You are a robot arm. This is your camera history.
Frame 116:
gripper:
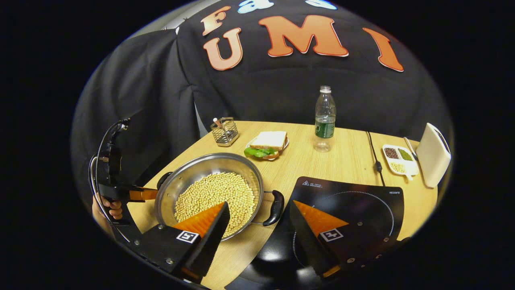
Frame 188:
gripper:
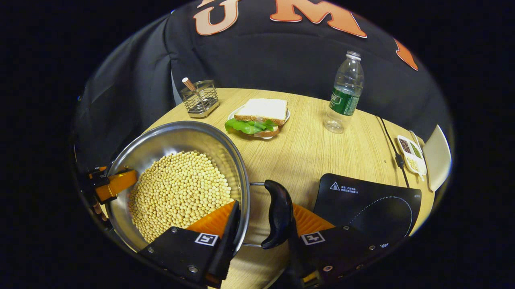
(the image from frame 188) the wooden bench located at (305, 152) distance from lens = 25.3 centimeters
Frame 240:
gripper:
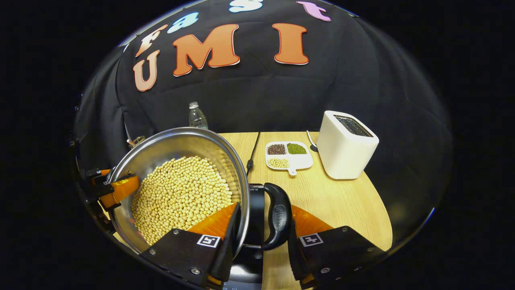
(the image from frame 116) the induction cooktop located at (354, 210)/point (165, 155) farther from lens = Point (165, 155)
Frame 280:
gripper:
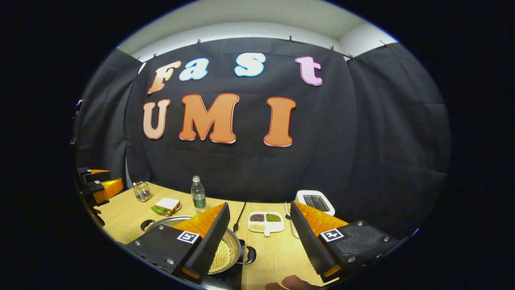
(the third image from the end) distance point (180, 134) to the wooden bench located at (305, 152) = 24.8 centimeters
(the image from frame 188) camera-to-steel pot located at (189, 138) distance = 22.3 centimeters
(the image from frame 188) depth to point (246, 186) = 12.5 centimeters
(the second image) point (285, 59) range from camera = 39.0 centimeters
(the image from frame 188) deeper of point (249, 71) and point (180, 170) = Point (249, 71)
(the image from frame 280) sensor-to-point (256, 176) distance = 67.3 centimeters
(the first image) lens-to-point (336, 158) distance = 34.1 centimeters
